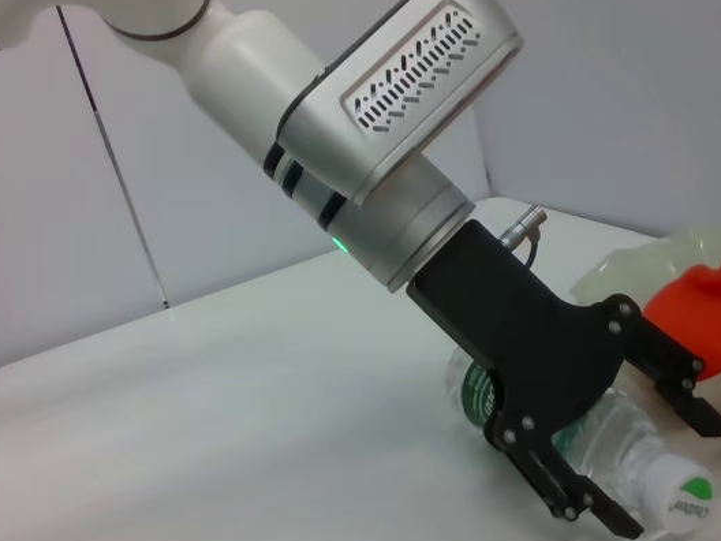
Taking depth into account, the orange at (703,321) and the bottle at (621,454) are 116 mm apart.
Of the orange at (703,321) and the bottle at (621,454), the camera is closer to the bottle.
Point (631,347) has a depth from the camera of 388 mm.
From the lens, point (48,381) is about 762 mm away.
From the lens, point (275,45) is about 375 mm away.
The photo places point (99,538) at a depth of 499 mm.
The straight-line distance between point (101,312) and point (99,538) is 411 mm.
